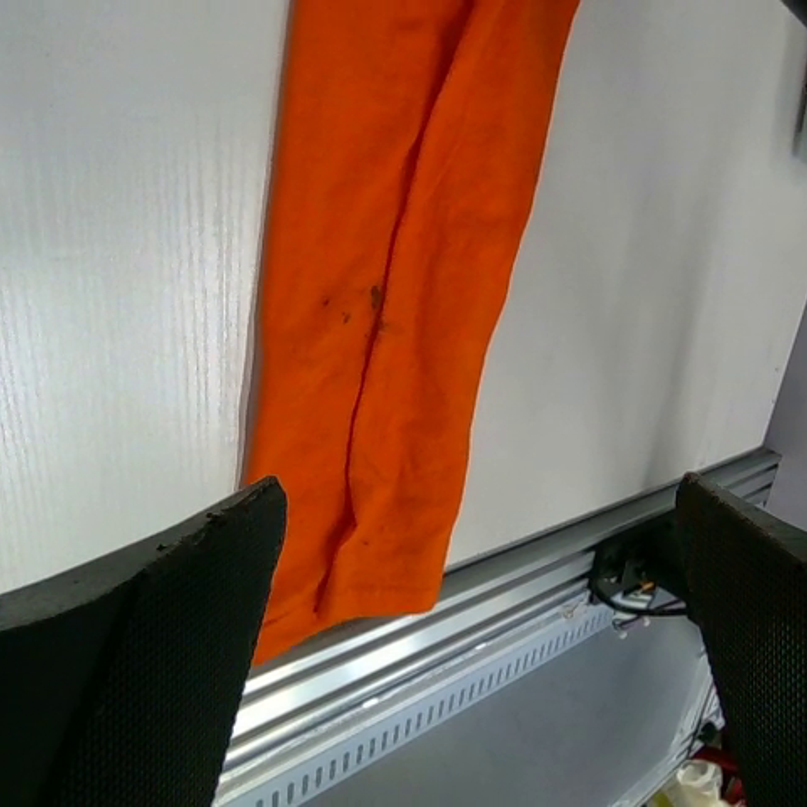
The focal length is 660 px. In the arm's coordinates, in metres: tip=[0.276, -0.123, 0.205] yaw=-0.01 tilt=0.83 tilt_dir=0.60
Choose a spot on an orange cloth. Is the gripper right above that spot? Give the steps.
Orange cloth: pixel (417, 101)
Spot straight below the gripper: (175, 301)
Error right in the picture ~ 0.129 m
Error up in the picture ~ 0.076 m
Picture right, in the arm's axes = (cos(yaw), sin(yaw)) = (cos(-0.01), sin(-0.01)) = (1.000, -0.010)
Picture up, in the arm's axes = (-sin(yaw), cos(yaw)) = (0.010, 1.000)
Move = error right * picture right + error up * picture up = 0.129 * (1.000, -0.010) + 0.076 * (0.010, 1.000) = (0.130, 0.075) m
Goal = tip + move = (0.276, -0.123) + (0.130, 0.075) = (0.406, -0.048) m
Length of the move = sqrt(0.130**2 + 0.075**2) = 0.150 m
Lined up (within 0.02 m)? 0.150 >= 0.02, so no
